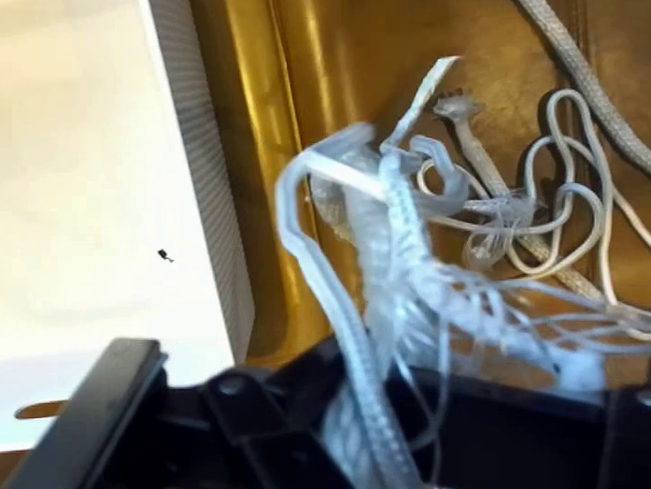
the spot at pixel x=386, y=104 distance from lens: 22.0 inches
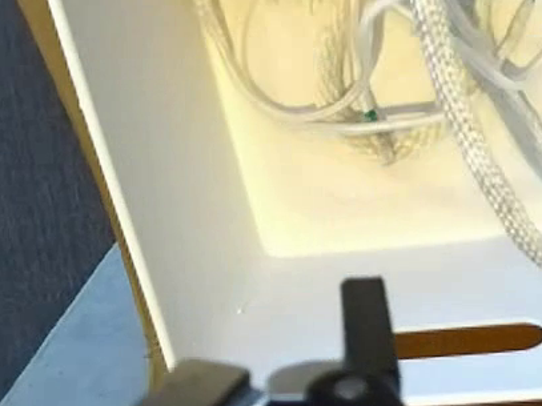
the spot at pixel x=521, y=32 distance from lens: 22.2 inches
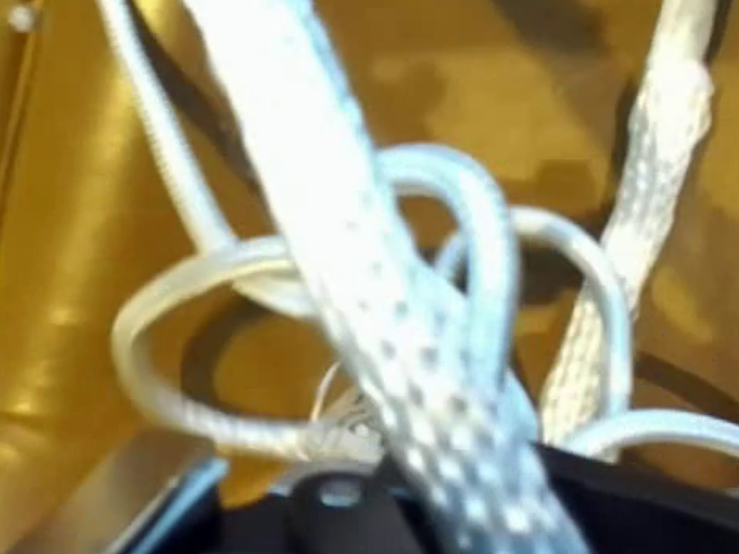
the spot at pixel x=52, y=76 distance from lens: 12.1 inches
